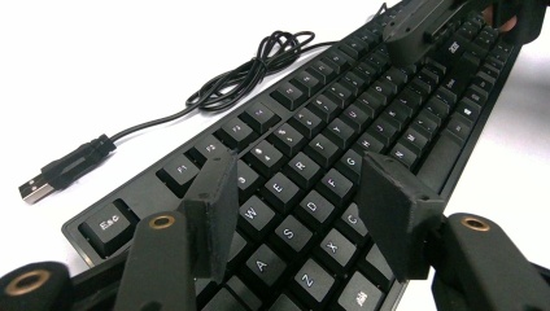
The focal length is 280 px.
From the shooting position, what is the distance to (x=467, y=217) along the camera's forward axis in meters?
0.067

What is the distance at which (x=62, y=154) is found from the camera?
6.12 inches

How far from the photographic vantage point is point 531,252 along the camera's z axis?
167 mm

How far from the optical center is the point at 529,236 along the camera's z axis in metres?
0.173

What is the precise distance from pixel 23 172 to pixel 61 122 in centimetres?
3.7

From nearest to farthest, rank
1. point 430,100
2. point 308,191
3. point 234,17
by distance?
point 308,191
point 430,100
point 234,17

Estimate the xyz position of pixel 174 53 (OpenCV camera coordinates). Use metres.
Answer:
(-0.079, -0.080, 0.221)

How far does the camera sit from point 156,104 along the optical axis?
18.8 centimetres

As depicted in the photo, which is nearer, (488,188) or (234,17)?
(488,188)

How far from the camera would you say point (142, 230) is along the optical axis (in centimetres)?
6.4

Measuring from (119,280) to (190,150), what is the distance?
90 millimetres

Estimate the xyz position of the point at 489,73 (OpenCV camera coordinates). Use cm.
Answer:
(19.1, -7.4, 24.8)

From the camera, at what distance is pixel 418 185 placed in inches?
2.97

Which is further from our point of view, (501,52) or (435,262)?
(501,52)

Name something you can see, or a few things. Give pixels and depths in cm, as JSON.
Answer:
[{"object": "USB plug", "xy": [39, 188], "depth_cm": 13.6}]

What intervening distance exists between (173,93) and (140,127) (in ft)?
0.140

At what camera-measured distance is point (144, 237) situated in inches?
2.42

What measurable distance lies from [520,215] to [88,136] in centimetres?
27.5
